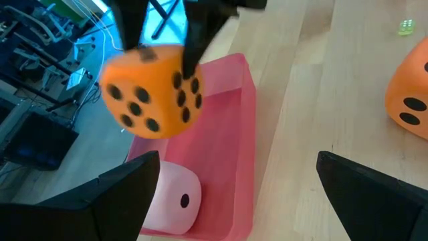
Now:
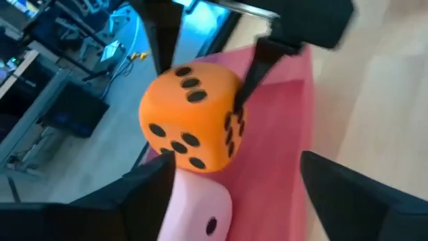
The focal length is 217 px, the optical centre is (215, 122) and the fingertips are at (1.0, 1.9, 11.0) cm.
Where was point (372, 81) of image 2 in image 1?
[292, 85]
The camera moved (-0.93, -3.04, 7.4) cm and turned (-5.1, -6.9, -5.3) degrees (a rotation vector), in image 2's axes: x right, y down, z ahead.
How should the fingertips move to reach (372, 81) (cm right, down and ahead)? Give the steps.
Match in image 1: (292, 85)
Lens distortion: too large to triangulate
Estimated depth ~ 24.8 cm
Right of the camera ~ 18.2 cm
Down from the camera ~ -4.7 cm
Offset = (right, down, depth) - fingertips = (18.2, -4.7, 24.8) - (1.0, 1.9, 11.0) = (17.2, -6.6, 13.8) cm
Would closing now pinch that exact spot? no
